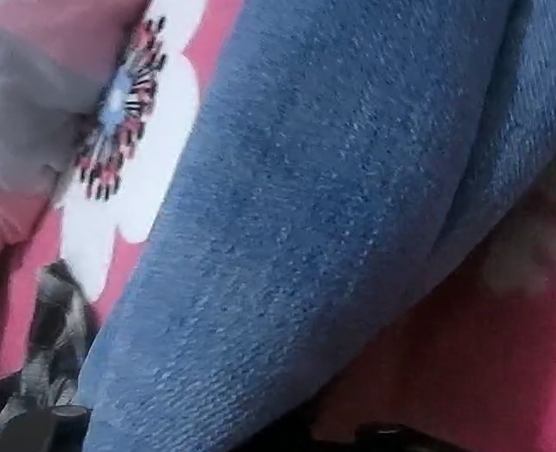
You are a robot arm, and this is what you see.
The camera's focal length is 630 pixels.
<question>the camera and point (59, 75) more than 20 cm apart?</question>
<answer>yes</answer>
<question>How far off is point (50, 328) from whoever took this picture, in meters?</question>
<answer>0.377 m</answer>
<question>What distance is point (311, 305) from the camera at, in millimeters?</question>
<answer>91 mm</answer>
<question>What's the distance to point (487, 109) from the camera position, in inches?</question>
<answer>3.8 in</answer>
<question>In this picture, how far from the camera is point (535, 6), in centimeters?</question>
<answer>10.0 cm</answer>
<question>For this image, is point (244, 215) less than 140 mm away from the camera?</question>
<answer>yes</answer>
